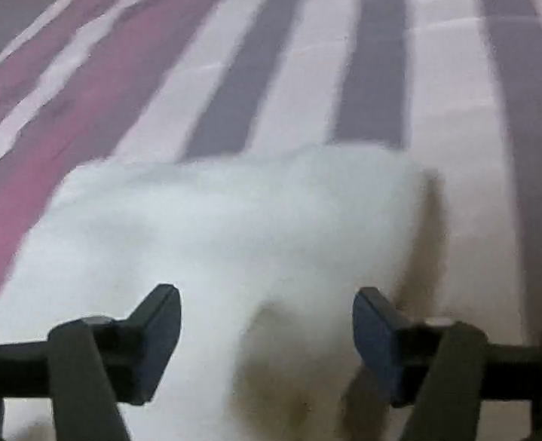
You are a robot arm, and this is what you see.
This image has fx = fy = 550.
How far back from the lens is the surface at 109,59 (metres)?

About 0.539 m.

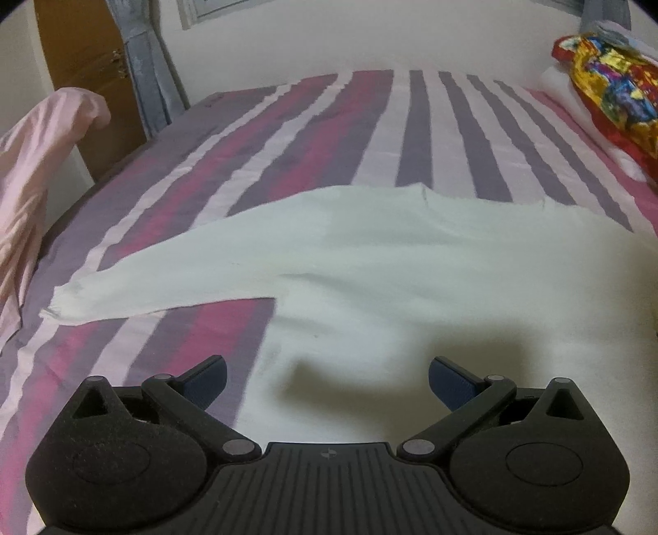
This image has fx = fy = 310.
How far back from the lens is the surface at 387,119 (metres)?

About 0.549 m.

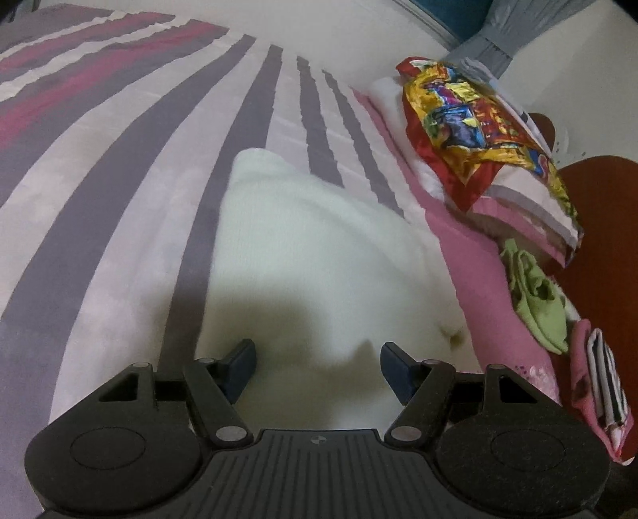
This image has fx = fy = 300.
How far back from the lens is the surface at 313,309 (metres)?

About 0.178 m.

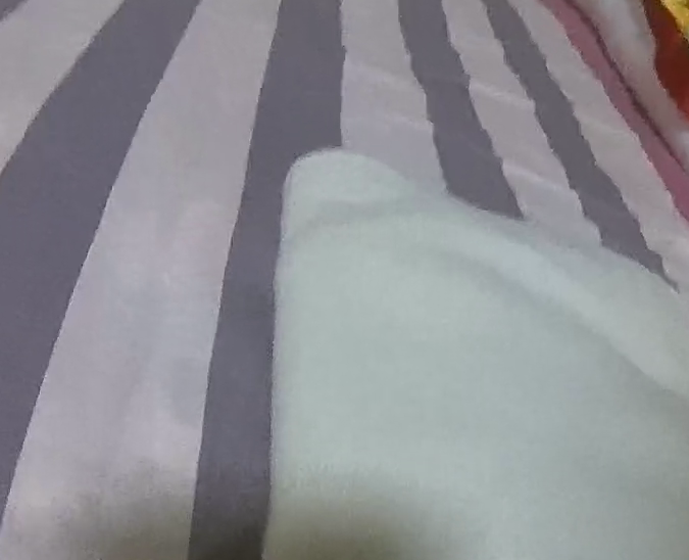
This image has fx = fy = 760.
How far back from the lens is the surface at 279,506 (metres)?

About 0.207 m.

